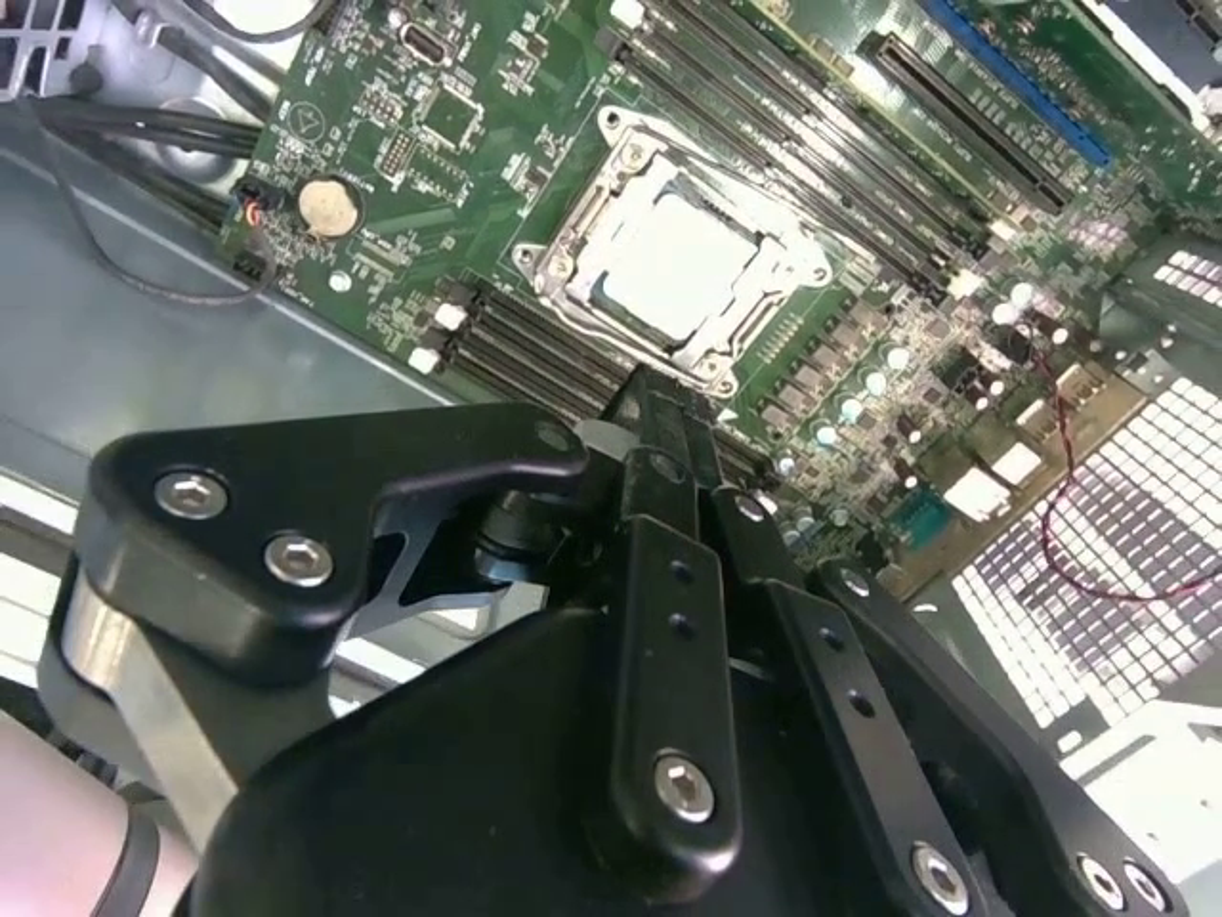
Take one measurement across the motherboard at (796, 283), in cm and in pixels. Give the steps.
Real size: about 32.0 cm
Edge pixels: (281, 283), (1117, 283)
Apparent size = 1117 - 281 = 836 px
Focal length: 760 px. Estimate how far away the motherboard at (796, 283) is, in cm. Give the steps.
Distance = focal length * real size / apparent size = 760 * 32.0 / 836 = 29.1 cm
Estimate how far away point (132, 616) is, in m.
0.07
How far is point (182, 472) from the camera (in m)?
0.08
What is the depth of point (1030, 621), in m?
0.27
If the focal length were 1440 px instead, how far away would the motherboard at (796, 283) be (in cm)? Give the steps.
Distance = focal length * real size / apparent size = 1440 * 32.0 / 836 = 55.1 cm
